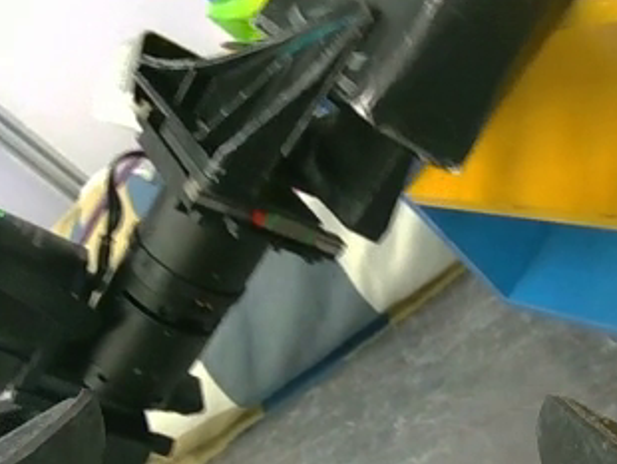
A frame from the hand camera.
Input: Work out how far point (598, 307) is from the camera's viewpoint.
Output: 542 mm
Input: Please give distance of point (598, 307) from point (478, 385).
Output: 108 mm
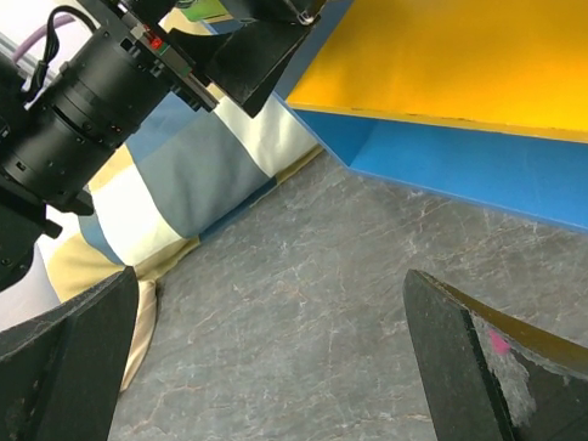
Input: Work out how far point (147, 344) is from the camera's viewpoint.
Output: 707 mm
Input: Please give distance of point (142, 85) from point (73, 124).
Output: 48 mm
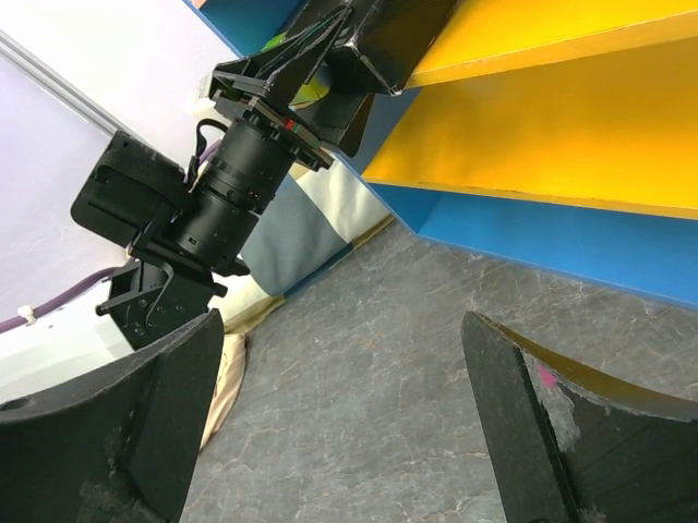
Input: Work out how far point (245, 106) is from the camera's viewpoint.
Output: 298 mm
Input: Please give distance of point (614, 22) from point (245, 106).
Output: 220 mm
